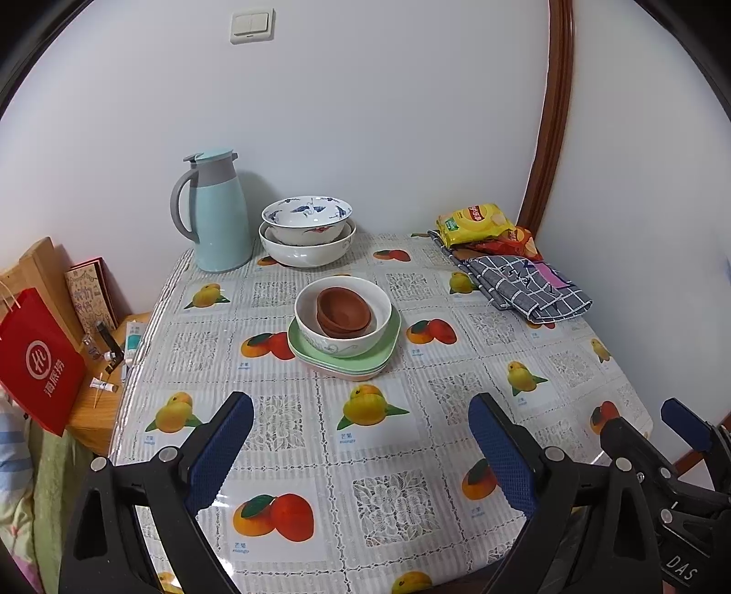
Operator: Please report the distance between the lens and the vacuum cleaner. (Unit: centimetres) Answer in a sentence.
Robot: No vacuum cleaner in view, so I can't say.
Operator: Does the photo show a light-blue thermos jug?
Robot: yes
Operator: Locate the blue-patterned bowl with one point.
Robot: (306, 219)
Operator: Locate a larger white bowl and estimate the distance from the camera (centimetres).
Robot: (306, 251), 47 centimetres
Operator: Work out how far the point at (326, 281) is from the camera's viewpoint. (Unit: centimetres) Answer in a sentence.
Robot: From where the picture was taken, the point at (326, 281) is about 38 centimetres away.
